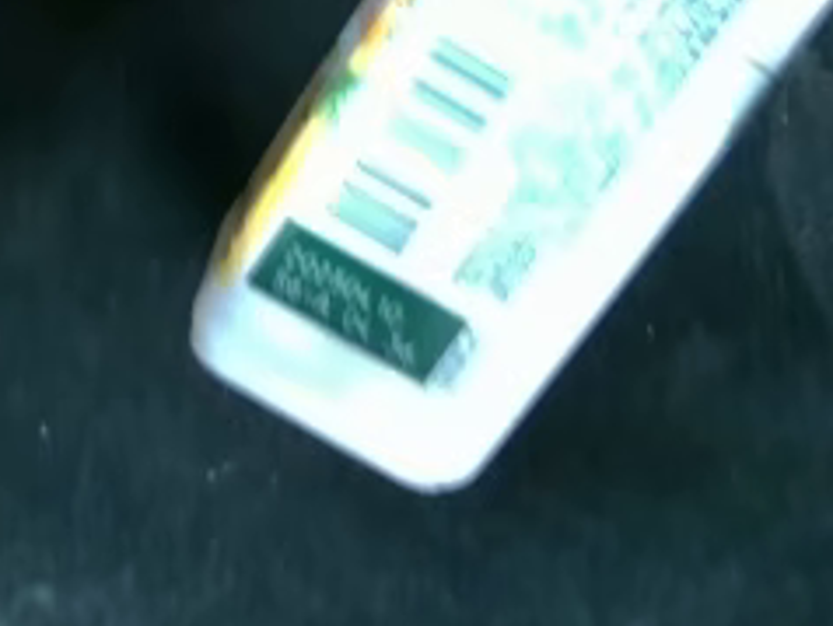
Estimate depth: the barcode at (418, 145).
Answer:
Approximately 0.128 m
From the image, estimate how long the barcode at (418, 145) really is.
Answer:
Approximately 0.024 m
